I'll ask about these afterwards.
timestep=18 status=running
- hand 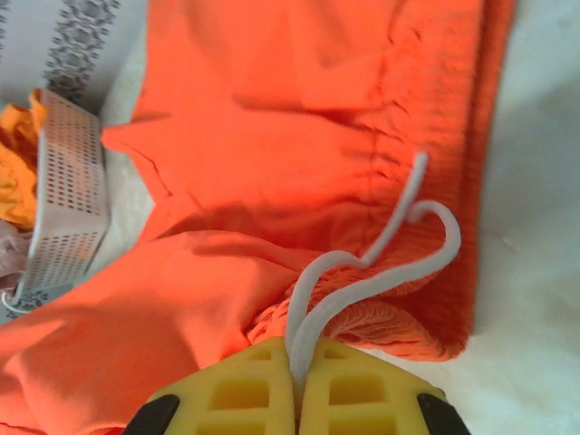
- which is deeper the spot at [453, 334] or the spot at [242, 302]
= spot at [242, 302]
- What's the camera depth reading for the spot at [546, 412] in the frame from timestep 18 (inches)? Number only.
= 5.2
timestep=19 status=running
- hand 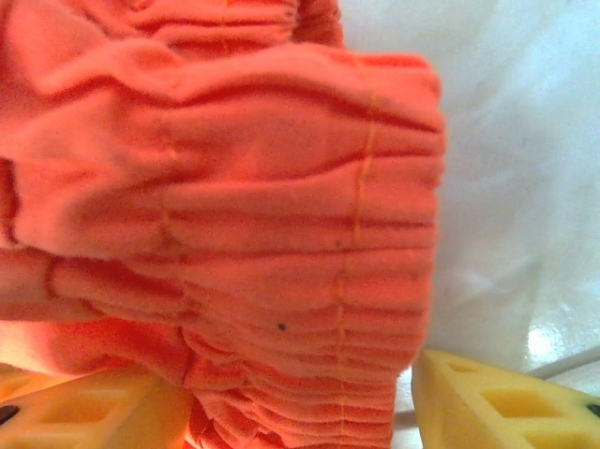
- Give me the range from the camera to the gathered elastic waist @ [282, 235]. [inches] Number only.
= 2.3
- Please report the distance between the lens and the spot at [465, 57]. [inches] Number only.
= 2.8
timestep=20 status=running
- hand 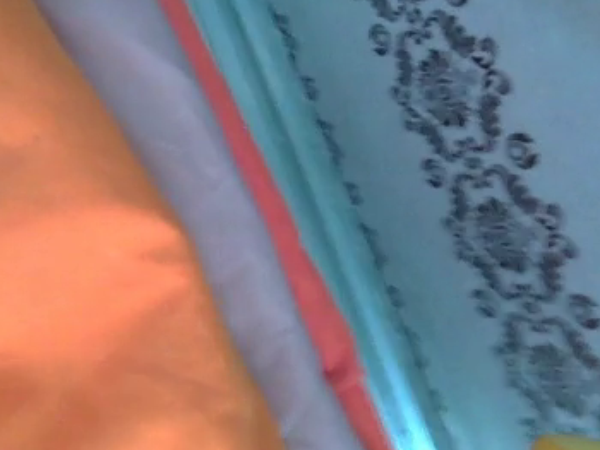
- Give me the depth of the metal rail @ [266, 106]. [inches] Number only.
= 13.5
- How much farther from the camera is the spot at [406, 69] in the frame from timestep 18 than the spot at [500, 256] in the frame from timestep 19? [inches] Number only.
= 3.8
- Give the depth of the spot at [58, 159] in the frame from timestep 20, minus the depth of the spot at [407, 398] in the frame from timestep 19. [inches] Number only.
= 3.5
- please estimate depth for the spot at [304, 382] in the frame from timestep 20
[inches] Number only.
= 9.4
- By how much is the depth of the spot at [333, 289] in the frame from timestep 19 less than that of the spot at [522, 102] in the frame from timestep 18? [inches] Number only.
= 3.5
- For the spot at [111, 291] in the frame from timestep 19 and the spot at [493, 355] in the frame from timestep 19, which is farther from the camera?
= spot at [493, 355] in the frame from timestep 19
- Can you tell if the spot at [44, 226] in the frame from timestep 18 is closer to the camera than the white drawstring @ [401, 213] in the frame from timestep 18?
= no
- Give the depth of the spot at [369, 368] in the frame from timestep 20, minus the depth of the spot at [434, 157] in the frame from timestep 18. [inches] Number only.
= 7.3
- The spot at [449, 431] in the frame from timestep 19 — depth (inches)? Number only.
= 2.8
